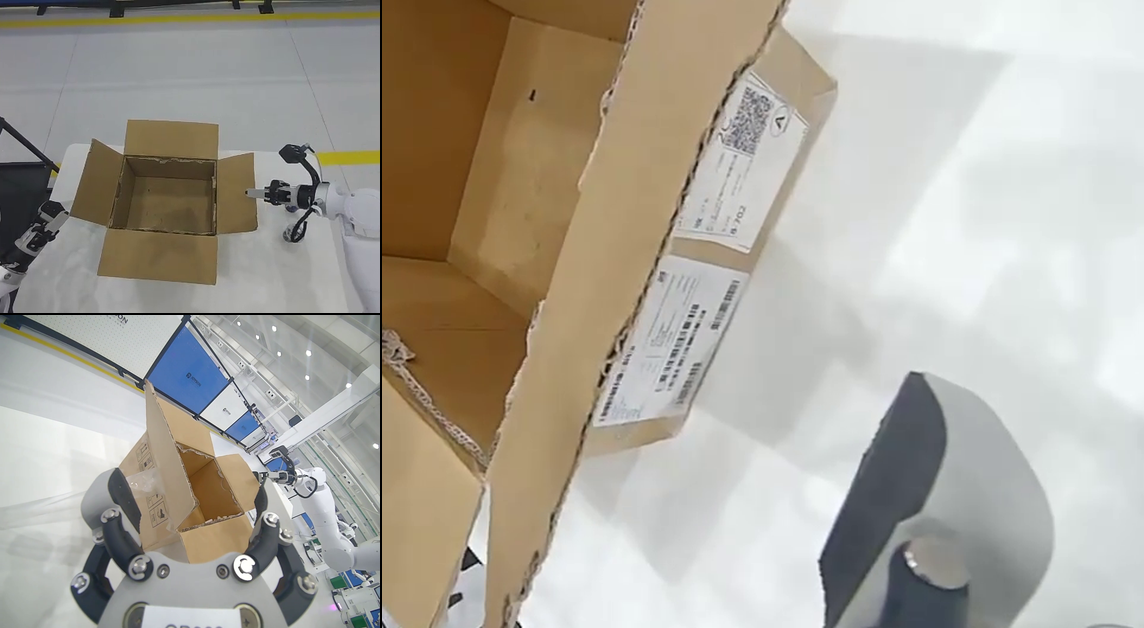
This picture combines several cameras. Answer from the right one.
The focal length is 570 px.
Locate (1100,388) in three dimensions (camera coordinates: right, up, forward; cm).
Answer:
(14.7, -3.5, 28.4)

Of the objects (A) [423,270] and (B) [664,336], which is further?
(A) [423,270]

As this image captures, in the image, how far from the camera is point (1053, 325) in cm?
29.3

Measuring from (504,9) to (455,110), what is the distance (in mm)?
91

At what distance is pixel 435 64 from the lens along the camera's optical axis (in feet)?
1.371

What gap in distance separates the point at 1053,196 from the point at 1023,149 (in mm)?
26

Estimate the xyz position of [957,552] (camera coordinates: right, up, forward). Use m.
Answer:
(0.024, -0.031, 0.078)

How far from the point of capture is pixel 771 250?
1.170ft

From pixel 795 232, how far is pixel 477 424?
0.692 feet

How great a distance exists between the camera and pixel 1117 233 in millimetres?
284

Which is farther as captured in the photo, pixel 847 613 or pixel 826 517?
pixel 826 517

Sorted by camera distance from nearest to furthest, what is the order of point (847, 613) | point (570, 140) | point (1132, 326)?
point (847, 613)
point (1132, 326)
point (570, 140)

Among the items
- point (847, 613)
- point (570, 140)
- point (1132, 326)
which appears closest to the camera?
point (847, 613)

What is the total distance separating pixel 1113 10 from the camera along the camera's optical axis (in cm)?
28.7

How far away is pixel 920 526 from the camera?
81 millimetres

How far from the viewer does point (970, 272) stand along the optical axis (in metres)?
0.310

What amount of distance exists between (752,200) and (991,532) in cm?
25.5

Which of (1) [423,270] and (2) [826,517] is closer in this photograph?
(2) [826,517]

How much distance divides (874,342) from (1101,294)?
0.334ft

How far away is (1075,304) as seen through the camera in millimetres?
290

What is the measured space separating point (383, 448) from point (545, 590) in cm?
22.8

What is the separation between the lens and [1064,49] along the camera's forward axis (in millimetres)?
295

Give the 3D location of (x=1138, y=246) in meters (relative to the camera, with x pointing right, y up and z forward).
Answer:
(0.159, 0.027, 0.281)
